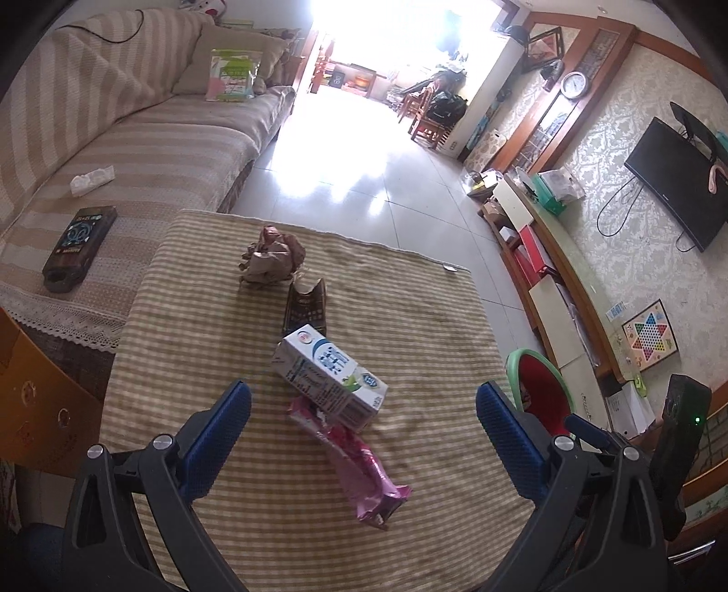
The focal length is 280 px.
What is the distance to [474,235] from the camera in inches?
66.19

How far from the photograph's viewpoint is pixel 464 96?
2214 mm

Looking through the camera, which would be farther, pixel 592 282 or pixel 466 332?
pixel 592 282

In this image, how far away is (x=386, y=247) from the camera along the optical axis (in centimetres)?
47.1

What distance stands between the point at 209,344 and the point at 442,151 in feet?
10.250

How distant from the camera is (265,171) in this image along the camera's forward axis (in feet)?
4.142

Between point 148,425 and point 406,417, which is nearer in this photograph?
point 148,425

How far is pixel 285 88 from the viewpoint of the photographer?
43.37 inches

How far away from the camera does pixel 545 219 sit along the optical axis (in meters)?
1.353

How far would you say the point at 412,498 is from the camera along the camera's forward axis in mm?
247

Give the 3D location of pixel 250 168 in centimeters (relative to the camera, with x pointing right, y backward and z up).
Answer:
(-35.9, -75.6, 43.7)

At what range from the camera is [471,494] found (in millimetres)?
269

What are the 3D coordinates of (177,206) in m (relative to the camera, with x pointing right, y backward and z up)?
(-0.360, -0.426, 0.192)

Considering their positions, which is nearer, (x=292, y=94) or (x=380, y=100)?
(x=292, y=94)

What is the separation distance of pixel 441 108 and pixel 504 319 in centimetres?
231.2

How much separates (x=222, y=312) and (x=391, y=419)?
22.8cm

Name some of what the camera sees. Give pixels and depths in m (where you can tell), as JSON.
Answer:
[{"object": "striped sofa", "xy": [137, 150]}, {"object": "pink wrapper", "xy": [360, 469], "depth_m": 0.212}, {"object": "low cabinet", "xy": [559, 273], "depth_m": 1.247}, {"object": "TV", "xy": [673, 182]}, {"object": "crumpled brown paper ball", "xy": [271, 257], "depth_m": 0.283}, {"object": "dark brown carton", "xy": [309, 306], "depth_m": 0.321}]

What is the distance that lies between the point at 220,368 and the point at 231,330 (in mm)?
46
